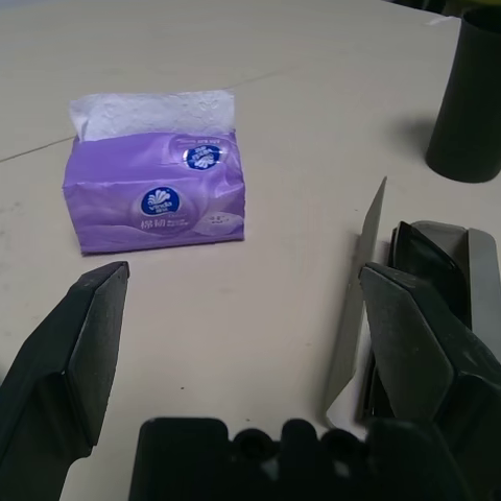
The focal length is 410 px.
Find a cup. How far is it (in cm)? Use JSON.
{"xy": [497, 91], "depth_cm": 28.7}
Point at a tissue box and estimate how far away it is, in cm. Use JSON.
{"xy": [142, 190], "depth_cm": 26.1}
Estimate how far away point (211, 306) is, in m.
0.261
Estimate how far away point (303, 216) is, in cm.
32.1
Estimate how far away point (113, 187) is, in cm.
25.9
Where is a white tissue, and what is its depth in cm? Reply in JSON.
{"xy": [205, 114], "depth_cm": 28.2}
